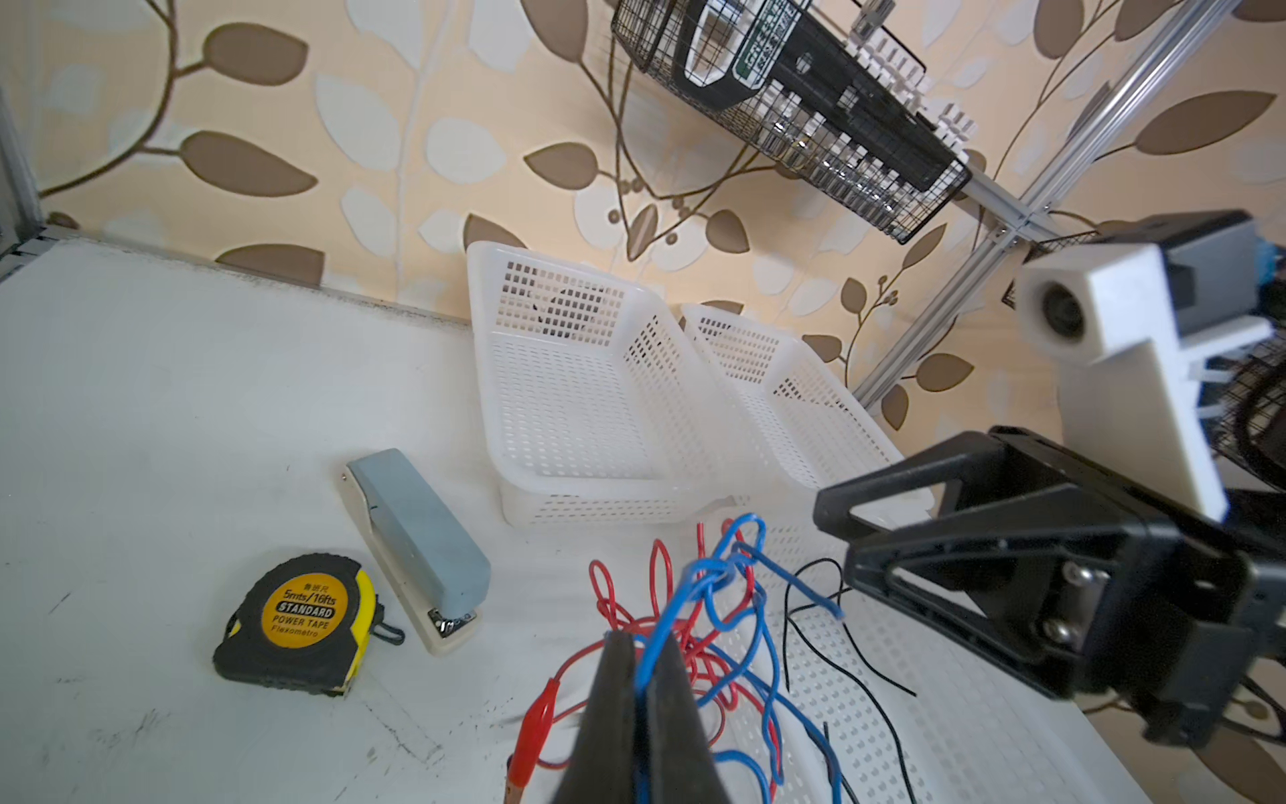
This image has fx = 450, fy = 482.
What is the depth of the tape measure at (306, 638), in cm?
25.8
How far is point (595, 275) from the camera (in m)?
0.601
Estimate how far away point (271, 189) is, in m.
0.467
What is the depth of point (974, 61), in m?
0.573
